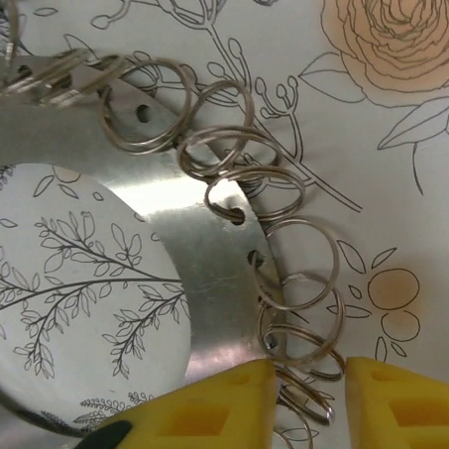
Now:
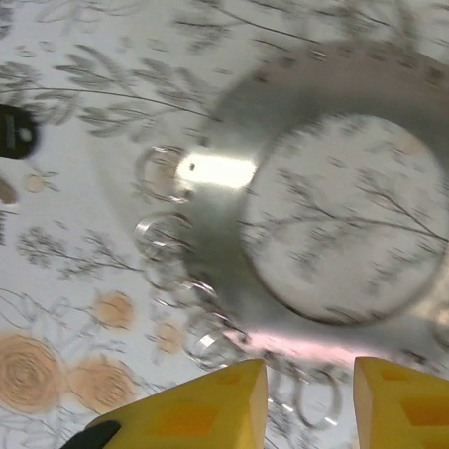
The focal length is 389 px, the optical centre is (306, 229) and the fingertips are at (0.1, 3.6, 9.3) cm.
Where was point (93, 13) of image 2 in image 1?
out of view
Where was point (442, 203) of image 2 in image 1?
[145, 233]
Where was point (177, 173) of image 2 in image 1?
out of view
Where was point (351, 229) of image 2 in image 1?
[61, 300]
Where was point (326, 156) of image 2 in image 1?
out of view
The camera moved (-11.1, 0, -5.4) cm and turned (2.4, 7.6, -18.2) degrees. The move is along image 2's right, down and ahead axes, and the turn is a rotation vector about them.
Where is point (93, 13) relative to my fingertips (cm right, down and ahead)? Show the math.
Same point in image 1: out of view, so can't triangulate
Estimated depth ~ 15.7 cm
Right of the camera ~ -8.7 cm
Down from the camera ~ -8.9 cm
From the fingertips = (right, down, depth) - fingertips = (-8.7, -8.9, 15.7) - (0.1, 3.6, 9.3) = (-8.8, -12.5, 6.4) cm
Between the fingers? no
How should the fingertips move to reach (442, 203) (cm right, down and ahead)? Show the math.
Same point in image 1: (145, 233)
Lens distortion: small
Without the rotation = (145, 233) rotated by (-2.4, -7.6, 18.2) degrees = (87, 188)
Disparity in x = 87 - 442 = -355 px
Pixels from centre = 87 - 306 = -219 px
Depth = (focal length * move right - pixels from centre * move ahead) / disparity = (389 * (-11.1) - (-219) * (-5.4)) / (-355) = (-4317.9 - 1182.6) / (-355) = -5500.5 / (-355) = 15.5 cm
Right of the camera = (x - centre x) * depth / focal length = (442 - 306) * 15.5 / 389 = 5.4 cm
Down from the camera = (y - centre y) * depth / focal length = (203 - 229) * 15.5 / 389 = -1.0 cm
From the fingertips = (right, down, depth) - fingertips = (5.4, -1.0, 15.5) - (0.1, 3.6, 9.3) = (5.3, -4.6, 6.2) cm
Between the fingers? no
